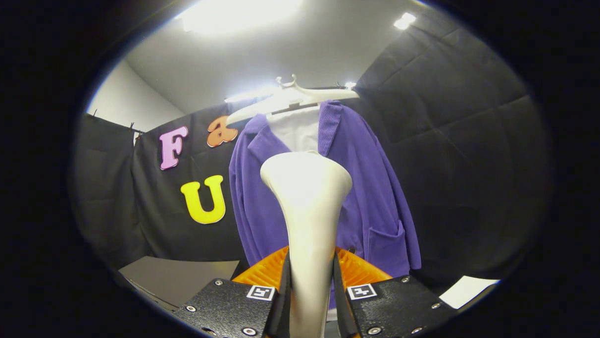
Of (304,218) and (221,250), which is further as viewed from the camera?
(221,250)

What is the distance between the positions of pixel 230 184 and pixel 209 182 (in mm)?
654

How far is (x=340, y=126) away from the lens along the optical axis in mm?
359

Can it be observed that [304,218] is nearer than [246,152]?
Yes

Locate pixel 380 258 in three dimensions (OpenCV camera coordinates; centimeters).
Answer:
(17.9, 22.9, 27.7)

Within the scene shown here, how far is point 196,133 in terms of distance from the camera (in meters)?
0.949

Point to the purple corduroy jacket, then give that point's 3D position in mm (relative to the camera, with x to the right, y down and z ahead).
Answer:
(379, 190), at (175, 53, 322)

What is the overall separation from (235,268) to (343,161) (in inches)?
17.89

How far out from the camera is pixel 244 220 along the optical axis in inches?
12.64

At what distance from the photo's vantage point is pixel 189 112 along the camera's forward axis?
2.470 metres

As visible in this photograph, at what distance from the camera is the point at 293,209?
0.126 m

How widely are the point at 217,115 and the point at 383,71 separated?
3.831ft

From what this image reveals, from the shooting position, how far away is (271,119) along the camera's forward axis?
38.0cm

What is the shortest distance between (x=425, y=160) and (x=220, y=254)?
128.3 cm

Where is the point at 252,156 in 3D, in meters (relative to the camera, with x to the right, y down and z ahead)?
(-0.105, -0.031, 0.344)

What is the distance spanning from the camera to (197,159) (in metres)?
0.907

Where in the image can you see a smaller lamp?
(404, 21)

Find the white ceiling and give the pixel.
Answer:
(266,46)

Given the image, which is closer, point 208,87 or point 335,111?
point 335,111

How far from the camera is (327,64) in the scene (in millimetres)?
2123

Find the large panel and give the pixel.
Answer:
[241, 9]
